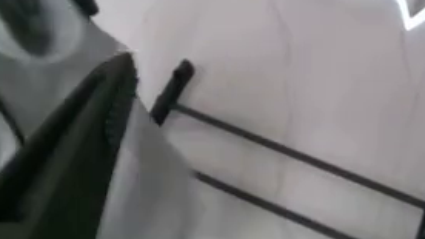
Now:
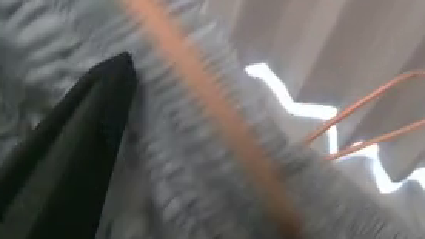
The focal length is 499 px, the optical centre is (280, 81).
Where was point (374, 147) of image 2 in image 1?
out of view
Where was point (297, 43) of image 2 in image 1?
out of view
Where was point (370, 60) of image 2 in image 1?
out of view
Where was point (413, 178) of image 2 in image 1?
out of view
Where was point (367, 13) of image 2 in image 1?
out of view
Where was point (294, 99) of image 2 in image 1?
out of view
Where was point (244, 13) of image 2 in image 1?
out of view
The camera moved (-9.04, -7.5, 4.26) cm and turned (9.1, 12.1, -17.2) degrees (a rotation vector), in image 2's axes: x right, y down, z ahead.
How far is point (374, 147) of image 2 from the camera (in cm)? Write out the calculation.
Match in image 1: out of view, so can't triangulate
Depth by eye: about 140.1 cm
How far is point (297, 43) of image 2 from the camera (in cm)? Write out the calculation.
Match in image 1: out of view, so can't triangulate
Depth by eye: about 134.8 cm
